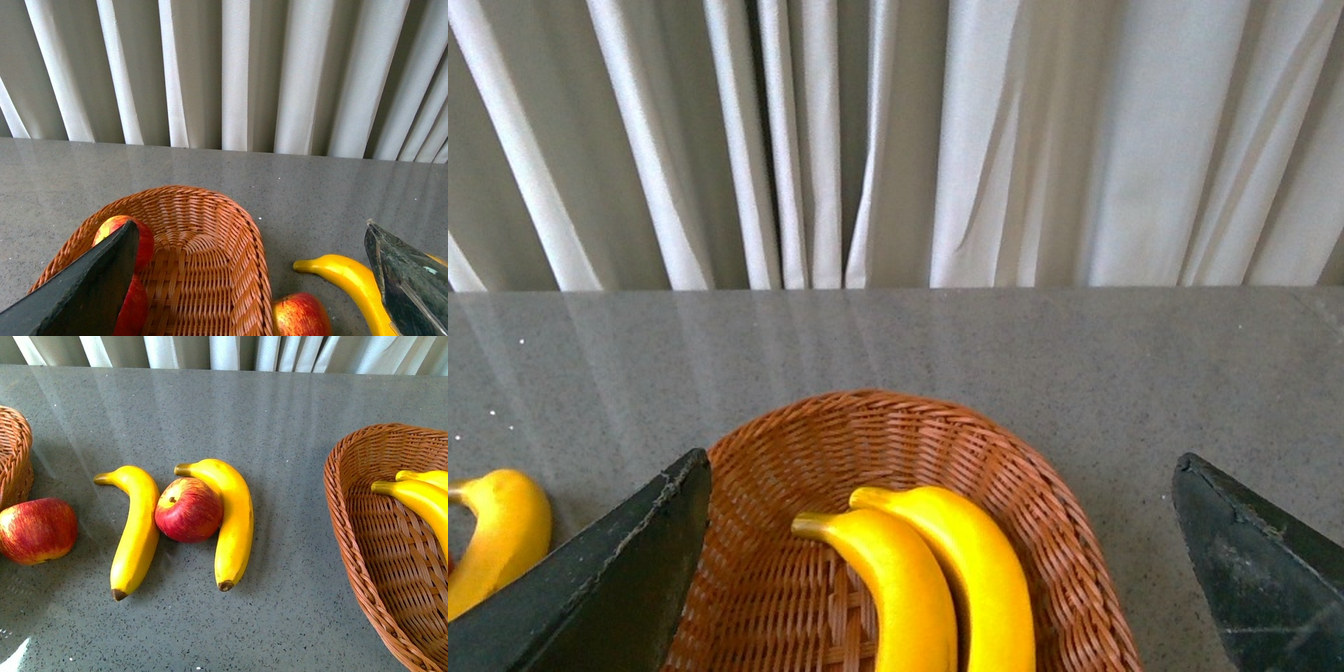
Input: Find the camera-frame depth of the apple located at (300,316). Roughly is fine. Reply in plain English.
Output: I'd estimate 0.25 m.
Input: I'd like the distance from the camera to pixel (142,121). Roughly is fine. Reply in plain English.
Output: Close to 0.68 m.
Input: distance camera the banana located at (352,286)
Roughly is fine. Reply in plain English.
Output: Roughly 0.34 m from the viewpoint.
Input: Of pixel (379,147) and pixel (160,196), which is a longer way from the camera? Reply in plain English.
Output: Farther: pixel (379,147)
